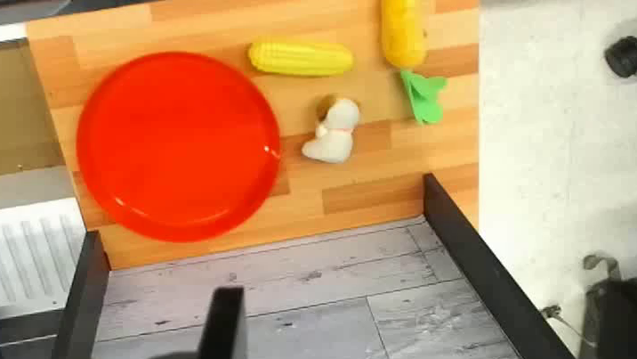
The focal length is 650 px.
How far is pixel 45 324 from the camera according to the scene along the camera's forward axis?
639 millimetres

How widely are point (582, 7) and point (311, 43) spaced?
2.387ft

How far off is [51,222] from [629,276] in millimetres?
1213

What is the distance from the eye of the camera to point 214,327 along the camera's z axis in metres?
0.13

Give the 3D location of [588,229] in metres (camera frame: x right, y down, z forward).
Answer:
(0.547, 0.102, 1.321)

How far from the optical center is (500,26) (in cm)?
112.0

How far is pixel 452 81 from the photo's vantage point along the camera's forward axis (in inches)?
24.59

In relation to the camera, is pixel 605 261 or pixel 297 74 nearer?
pixel 297 74

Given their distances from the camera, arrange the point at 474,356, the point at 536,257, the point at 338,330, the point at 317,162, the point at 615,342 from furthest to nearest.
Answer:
the point at 536,257 → the point at 317,162 → the point at 338,330 → the point at 474,356 → the point at 615,342

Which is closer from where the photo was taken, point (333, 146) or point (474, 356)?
point (474, 356)

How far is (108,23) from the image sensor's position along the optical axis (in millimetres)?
567

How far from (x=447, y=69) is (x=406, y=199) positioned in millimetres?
133

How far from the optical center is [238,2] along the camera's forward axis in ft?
1.89

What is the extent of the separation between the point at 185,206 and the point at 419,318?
0.830 ft

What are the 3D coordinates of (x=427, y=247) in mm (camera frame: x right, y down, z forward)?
(105, 65, 624)

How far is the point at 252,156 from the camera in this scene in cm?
62.7

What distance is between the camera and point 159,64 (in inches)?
22.90

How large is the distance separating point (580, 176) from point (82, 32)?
3.279ft

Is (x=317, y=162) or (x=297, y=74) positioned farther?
(x=317, y=162)

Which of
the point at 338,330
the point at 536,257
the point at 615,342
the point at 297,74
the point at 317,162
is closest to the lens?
the point at 615,342

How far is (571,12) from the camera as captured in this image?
1.13 meters

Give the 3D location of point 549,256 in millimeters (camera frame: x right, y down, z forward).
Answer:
(474, 158, 1333)

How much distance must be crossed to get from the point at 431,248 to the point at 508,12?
0.63 metres
